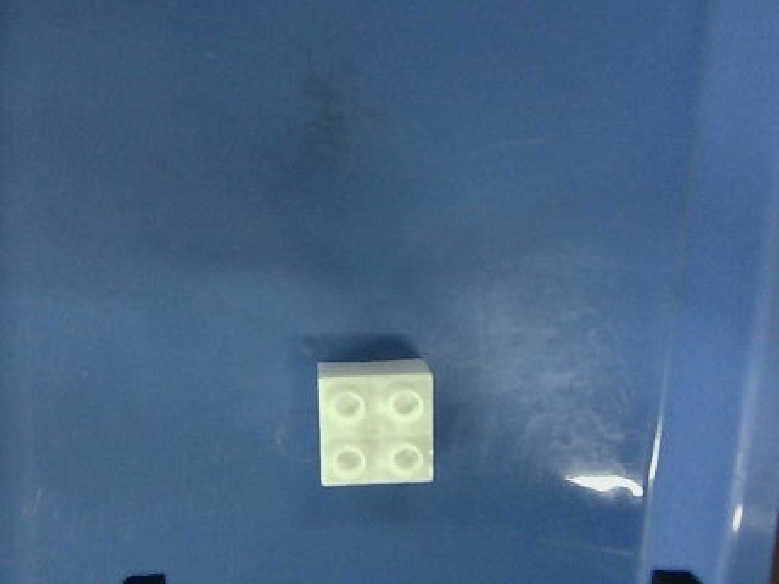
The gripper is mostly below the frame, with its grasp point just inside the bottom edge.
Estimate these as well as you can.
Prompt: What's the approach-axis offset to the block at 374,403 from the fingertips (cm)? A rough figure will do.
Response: About 7 centimeters.

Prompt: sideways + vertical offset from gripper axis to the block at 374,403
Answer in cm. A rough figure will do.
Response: 1 centimeter to the left, then 2 centimeters up.

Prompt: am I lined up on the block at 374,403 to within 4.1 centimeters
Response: Yes.

